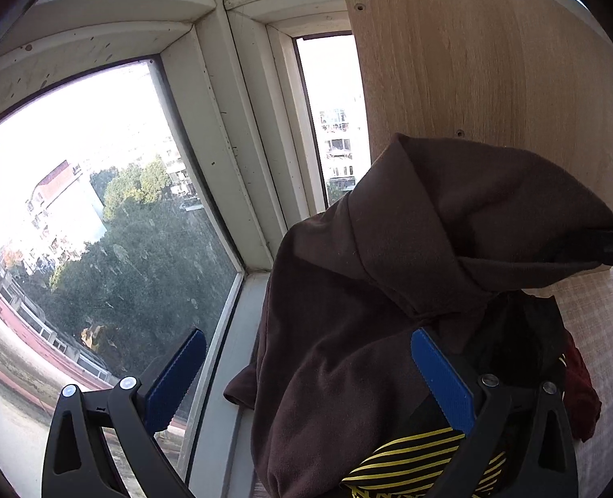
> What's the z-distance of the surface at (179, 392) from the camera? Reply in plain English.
Maybe 2.9 inches.
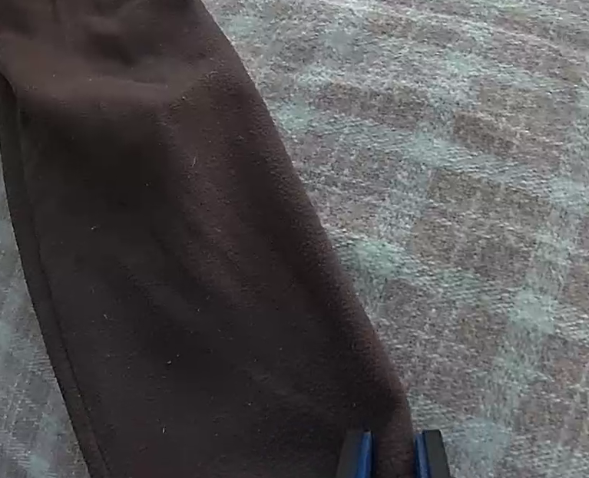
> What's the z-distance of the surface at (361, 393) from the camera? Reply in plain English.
Maybe 4.8 inches.
